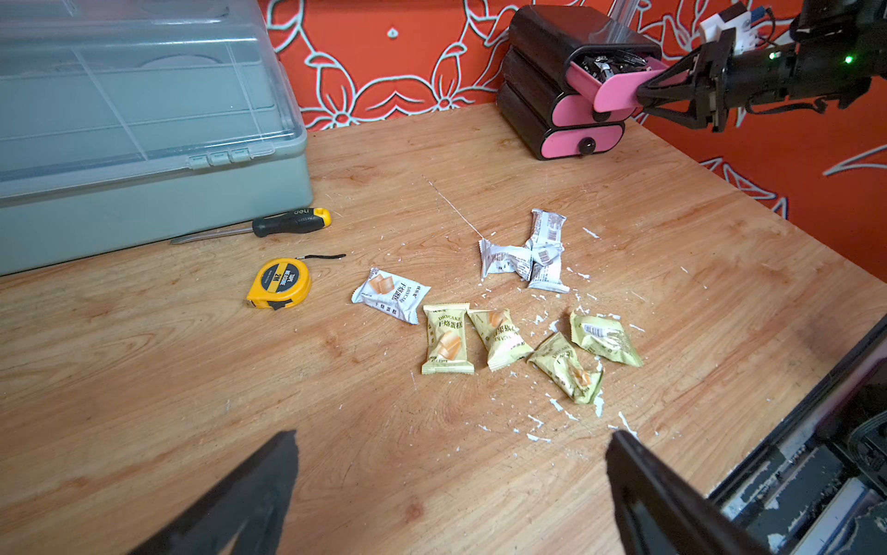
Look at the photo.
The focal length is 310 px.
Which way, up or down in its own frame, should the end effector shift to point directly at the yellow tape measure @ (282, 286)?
For pointing at the yellow tape measure @ (282, 286), the required vertical shift in the gripper's own frame is down.
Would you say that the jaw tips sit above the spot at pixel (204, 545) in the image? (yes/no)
Yes.
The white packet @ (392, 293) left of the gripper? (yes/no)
yes
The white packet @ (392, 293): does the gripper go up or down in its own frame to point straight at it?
In the tool frame, pointing straight at the white packet @ (392, 293) requires the gripper to move down.
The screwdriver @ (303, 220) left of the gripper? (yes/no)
yes
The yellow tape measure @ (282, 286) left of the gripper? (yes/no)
yes
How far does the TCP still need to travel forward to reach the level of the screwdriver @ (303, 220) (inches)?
Moving straight along its axis, the tool tip reaches the level of the screwdriver @ (303, 220) after 13.3 inches.
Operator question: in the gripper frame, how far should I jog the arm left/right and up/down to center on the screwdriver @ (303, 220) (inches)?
The sideways and vertical offset from the gripper's axis to the screwdriver @ (303, 220) is 7.6 inches left and 1.9 inches down.
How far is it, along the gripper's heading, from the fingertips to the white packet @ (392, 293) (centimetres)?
For the fingertips to be even with the white packet @ (392, 293), the arm must advance 25.1 centimetres.
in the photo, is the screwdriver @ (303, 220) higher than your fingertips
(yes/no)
Yes.
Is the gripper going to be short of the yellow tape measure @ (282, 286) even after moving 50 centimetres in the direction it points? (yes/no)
no
